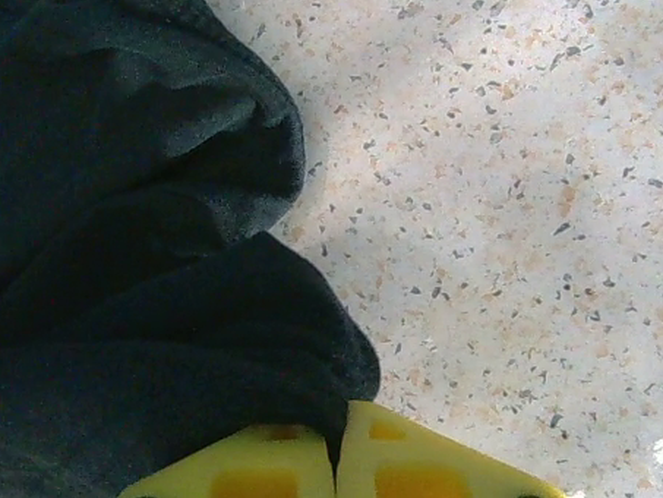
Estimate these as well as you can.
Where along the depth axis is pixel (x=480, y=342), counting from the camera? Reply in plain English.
6 inches or so.

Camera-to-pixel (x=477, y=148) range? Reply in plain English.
Estimated at 6 inches.

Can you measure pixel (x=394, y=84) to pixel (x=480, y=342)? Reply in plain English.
About 3 inches apart.

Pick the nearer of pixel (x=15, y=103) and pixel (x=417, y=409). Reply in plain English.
Pixel (x=417, y=409) is nearer the lens.

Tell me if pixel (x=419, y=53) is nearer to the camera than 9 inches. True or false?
true

